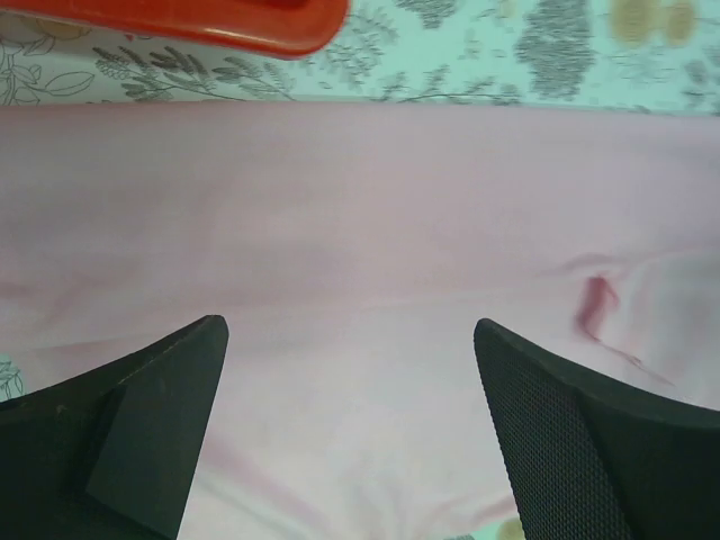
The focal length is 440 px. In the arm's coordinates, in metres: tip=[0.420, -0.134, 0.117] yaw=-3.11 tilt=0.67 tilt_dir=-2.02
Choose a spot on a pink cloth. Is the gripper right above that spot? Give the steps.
Pink cloth: pixel (351, 235)
Where the gripper would land: (283, 254)
Offset right in the picture ≈ 0.039 m
Offset up in the picture ≈ 0.008 m
Picture right, in the arm's axes = (cos(yaw), sin(yaw)) = (cos(-3.11), sin(-3.11)) = (-1.000, -0.032)
Picture up, in the arm's axes = (-sin(yaw), cos(yaw)) = (0.032, -1.000)
Move = offset right × picture right + offset up × picture up = 0.039 × (-1.000, -0.032) + 0.008 × (0.032, -1.000) = (-0.039, -0.009) m
Goal = tip + move = (0.420, -0.134) + (-0.039, -0.009) = (0.381, -0.143) m
Length of the move = √((-0.039)² + (-0.009)²) = 0.040 m
Lined up (within 0.02 m)? 0.040 ≥ 0.02, so no
